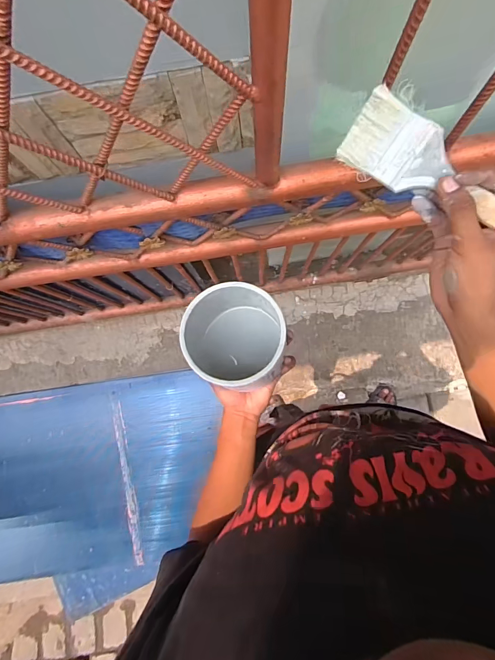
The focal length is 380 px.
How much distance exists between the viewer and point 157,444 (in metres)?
1.47

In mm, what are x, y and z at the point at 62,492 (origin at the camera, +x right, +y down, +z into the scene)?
(-728, 636, 1492)

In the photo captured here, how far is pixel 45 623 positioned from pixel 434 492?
5.944 feet

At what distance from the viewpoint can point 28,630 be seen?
57.88 inches

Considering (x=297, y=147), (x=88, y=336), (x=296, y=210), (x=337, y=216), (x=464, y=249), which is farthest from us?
(x=88, y=336)

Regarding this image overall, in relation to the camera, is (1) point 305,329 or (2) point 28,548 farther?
(2) point 28,548

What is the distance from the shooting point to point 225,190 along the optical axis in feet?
1.68

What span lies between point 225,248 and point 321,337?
2.373 ft

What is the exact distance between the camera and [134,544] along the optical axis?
1457 mm

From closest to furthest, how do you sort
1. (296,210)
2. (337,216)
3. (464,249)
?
(464,249)
(296,210)
(337,216)

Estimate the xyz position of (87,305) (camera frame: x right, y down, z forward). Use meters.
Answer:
(-0.465, -0.072, 1.088)

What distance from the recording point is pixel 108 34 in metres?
0.42

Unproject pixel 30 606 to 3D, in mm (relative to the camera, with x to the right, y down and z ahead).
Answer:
(-862, 1096, 1521)

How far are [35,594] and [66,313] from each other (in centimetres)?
120.9

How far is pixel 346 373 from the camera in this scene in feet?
4.52

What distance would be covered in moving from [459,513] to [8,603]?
76.40 inches

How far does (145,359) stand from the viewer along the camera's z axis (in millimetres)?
1378

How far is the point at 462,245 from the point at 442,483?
0.19m

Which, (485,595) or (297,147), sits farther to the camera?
(297,147)

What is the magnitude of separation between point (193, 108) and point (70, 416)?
122.6cm

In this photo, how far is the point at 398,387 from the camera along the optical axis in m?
1.43

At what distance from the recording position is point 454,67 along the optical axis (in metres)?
0.53

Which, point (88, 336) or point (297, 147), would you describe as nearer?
point (297, 147)
